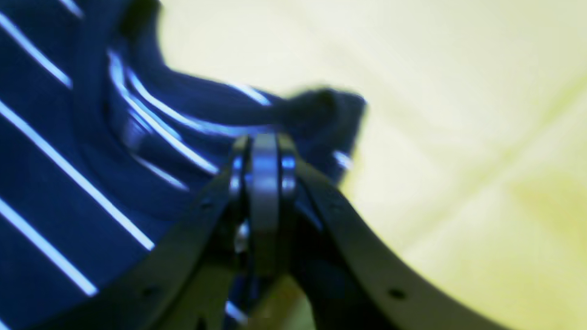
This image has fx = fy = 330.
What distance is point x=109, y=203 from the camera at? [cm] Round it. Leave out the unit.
16
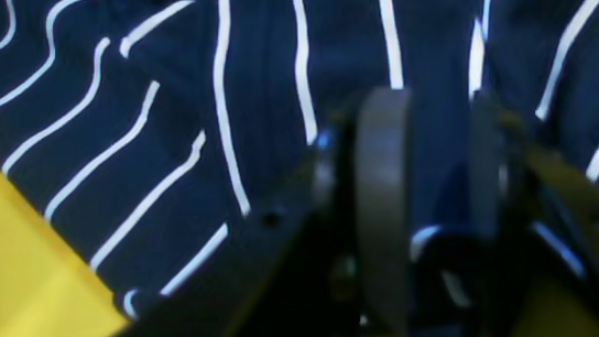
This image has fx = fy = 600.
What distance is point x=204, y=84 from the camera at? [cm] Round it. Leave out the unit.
20
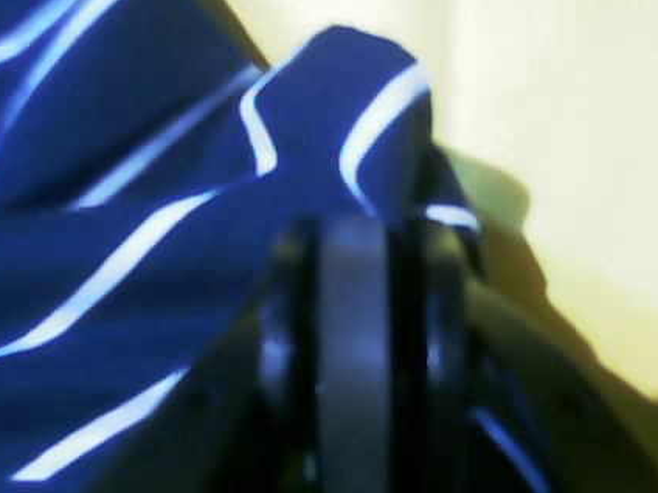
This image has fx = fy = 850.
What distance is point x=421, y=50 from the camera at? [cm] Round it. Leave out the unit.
17
